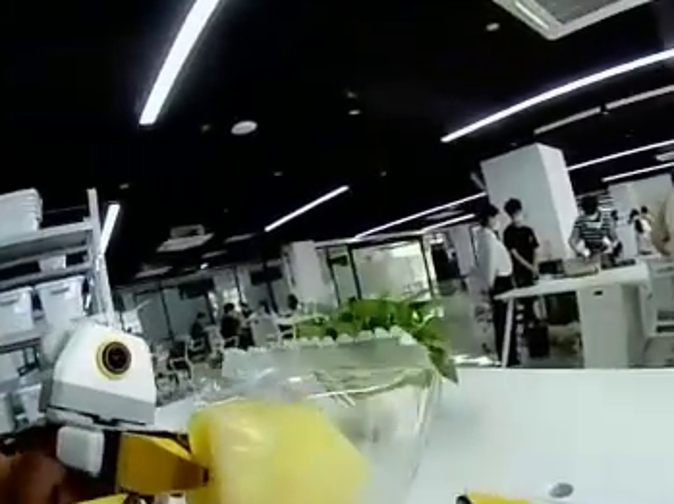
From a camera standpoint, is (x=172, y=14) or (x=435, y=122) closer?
(x=172, y=14)

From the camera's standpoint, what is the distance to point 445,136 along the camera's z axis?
171.50 inches

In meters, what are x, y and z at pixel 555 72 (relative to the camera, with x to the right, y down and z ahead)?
(2.015, -1.735, 3.120)

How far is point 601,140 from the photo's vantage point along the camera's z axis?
16.674ft

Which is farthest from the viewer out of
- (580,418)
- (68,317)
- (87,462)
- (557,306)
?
(557,306)

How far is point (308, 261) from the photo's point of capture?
18.881 ft

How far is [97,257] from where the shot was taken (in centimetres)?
200.6

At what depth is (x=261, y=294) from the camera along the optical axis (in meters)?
5.947

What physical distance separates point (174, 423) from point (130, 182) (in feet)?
10.978

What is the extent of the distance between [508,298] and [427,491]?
9.879 feet

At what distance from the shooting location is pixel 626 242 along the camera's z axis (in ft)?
12.929

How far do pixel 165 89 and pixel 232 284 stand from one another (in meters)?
3.825

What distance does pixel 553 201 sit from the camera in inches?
188.84

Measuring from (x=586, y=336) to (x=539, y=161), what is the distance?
2985 mm

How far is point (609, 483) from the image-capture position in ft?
1.378

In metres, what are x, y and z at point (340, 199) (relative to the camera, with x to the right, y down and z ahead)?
(0.062, -0.758, 5.870)

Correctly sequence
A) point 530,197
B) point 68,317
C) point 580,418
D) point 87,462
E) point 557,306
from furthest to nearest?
1. point 530,197
2. point 557,306
3. point 68,317
4. point 580,418
5. point 87,462

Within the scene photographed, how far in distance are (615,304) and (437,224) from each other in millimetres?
3565

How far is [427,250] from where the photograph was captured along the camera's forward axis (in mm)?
5821

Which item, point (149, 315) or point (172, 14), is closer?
point (172, 14)

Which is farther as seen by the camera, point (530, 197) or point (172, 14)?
point (530, 197)

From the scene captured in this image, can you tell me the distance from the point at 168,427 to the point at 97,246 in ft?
4.152

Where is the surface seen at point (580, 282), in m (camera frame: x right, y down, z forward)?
(1.908, 0.158, 2.779)
